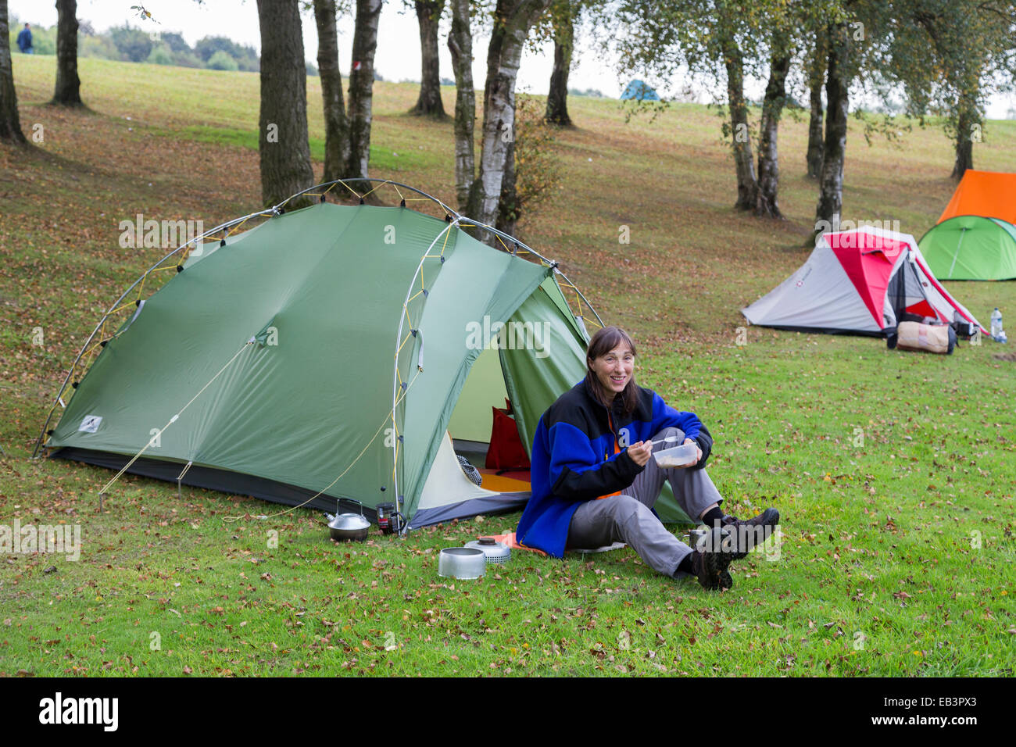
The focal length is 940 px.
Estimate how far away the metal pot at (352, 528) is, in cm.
613.3
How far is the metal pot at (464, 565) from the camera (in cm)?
542.2
